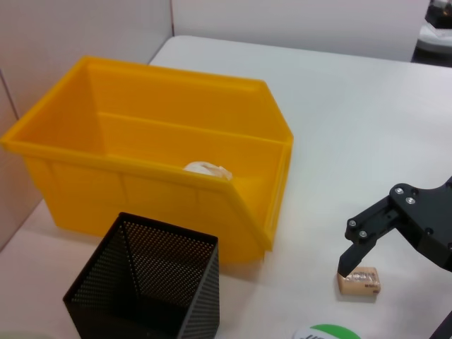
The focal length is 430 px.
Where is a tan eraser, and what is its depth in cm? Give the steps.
Position in the image: (361, 281)
Opposite edges: (337, 281), (379, 281)
Size in the image = 379 - 337 = 42 px
True size ≈ 3.4 cm
Depth = focal length · true size / size in the image = 430 · 3.4 / 42 = 34.8 cm
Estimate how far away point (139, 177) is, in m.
0.33
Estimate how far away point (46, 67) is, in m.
0.42
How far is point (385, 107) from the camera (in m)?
0.57
